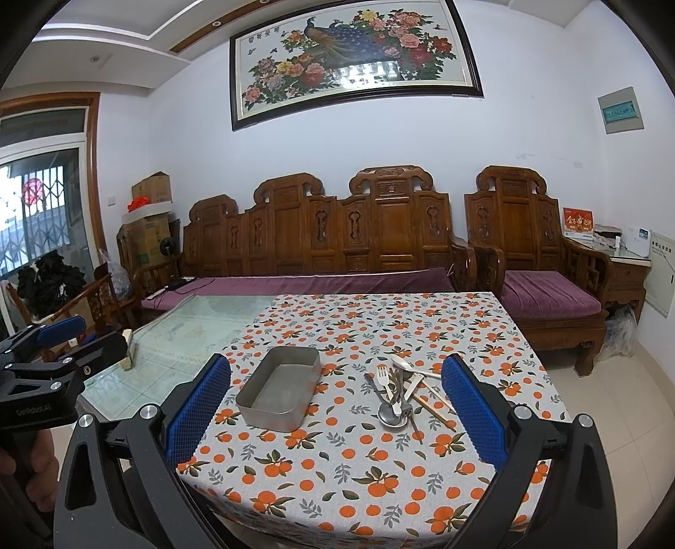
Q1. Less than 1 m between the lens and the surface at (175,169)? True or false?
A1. False

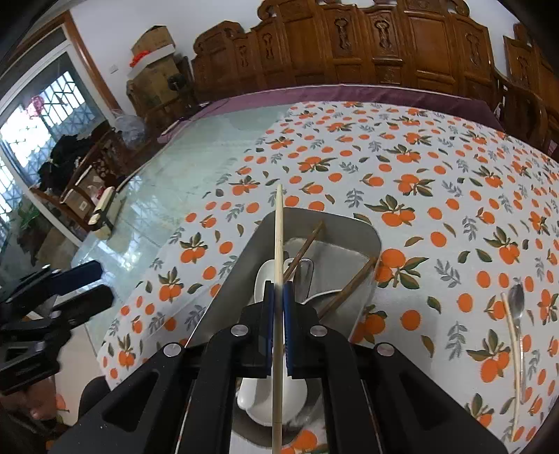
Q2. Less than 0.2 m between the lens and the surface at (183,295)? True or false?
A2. False

